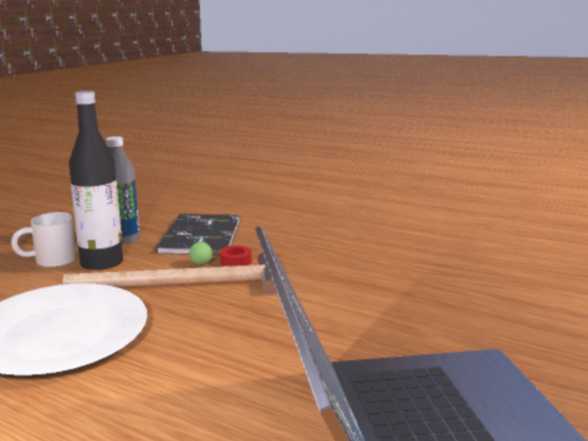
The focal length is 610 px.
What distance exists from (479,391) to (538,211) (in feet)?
2.36

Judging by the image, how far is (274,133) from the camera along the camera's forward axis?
6.946ft

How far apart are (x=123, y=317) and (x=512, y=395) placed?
1.659ft

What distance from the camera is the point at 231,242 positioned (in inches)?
45.31

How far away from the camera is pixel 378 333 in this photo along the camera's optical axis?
0.85 metres

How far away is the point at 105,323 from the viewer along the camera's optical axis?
0.85 meters

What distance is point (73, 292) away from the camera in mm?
920

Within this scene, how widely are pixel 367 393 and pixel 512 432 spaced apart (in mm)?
148

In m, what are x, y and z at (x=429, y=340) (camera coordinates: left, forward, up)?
(-0.176, 0.831, -0.158)

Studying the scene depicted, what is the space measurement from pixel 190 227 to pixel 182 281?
243 millimetres

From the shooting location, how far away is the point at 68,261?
1.06m

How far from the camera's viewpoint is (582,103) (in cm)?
263.5

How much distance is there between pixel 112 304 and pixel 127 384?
19.4 cm

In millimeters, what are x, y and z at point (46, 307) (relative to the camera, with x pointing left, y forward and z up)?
(370, 888, -131)

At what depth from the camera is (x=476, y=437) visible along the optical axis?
0.64 m

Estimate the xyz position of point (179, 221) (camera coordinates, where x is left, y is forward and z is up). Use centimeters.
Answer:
(23.4, 122.9, -0.3)

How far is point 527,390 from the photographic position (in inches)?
28.07
